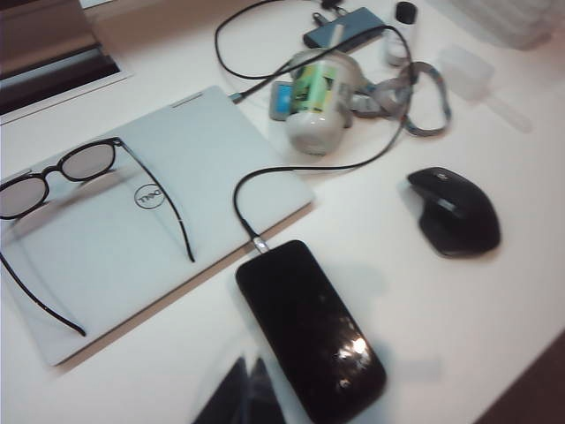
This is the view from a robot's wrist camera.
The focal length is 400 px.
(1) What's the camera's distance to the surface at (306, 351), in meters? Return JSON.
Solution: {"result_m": 0.368}
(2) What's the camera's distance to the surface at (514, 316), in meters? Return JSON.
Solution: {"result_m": 0.419}
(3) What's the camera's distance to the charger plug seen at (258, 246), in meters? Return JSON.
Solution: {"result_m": 0.409}
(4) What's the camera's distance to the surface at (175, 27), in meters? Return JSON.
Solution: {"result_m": 0.582}
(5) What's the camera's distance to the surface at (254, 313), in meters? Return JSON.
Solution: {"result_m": 0.378}
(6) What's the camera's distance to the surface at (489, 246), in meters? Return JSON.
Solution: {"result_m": 0.435}
